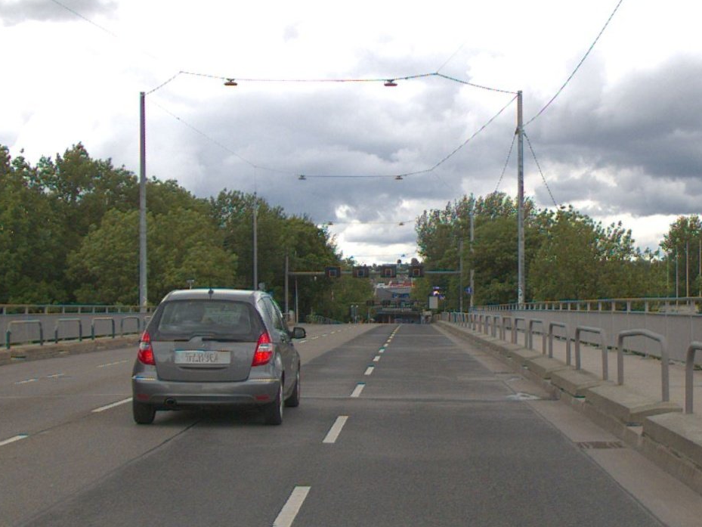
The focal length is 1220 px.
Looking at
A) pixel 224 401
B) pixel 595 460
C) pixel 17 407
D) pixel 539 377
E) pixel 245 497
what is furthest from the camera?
pixel 539 377

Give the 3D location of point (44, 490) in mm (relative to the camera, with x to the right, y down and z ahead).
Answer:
(-2335, 1654, 9510)

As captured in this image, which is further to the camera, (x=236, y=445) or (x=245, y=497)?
(x=236, y=445)

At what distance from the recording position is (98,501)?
908 cm

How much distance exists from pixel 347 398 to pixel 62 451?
6949mm

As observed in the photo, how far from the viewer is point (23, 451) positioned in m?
11.7

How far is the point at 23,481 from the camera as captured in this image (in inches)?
393

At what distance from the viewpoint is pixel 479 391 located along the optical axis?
1993 cm

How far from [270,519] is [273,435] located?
4.97 meters

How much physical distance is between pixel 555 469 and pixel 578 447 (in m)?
1.61

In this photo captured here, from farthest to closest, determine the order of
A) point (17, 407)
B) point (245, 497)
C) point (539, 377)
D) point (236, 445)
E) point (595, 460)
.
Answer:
point (539, 377) → point (17, 407) → point (236, 445) → point (595, 460) → point (245, 497)

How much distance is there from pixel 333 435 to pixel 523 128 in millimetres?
52256

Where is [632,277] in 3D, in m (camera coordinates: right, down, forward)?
(14.17, 0.65, 60.54)

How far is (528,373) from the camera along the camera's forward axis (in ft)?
79.3

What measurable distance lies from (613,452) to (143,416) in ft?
17.6

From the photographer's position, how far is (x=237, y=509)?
8.69 m

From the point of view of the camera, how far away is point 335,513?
8611 millimetres

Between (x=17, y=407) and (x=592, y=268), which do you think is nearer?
(x=17, y=407)

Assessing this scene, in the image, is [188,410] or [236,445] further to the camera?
[188,410]

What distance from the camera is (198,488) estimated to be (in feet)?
31.4

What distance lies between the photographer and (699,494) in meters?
9.29

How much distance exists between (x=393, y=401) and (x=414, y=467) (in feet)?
23.0

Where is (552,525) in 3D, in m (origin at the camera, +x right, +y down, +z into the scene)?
(1.34, 1.67, 8.03)
